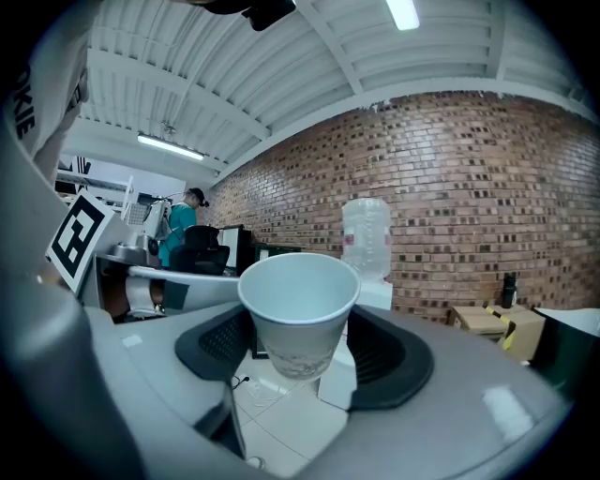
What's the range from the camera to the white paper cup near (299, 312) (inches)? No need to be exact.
4 inches.

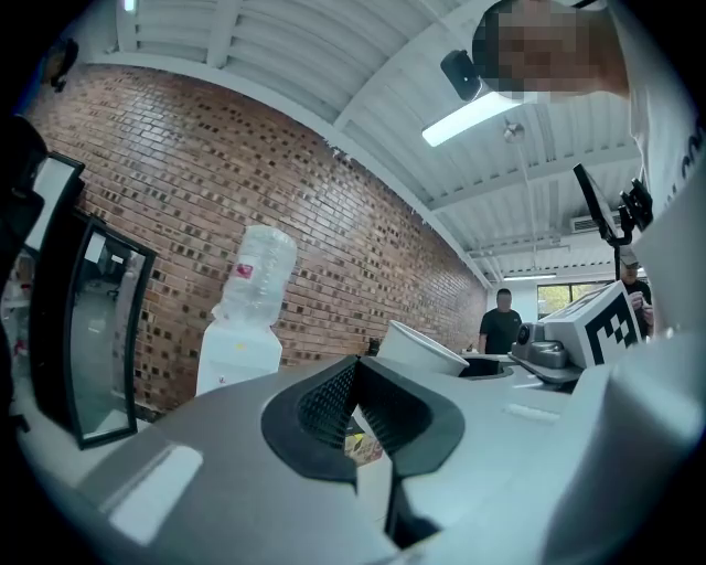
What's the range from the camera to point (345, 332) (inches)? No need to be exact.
49 inches.

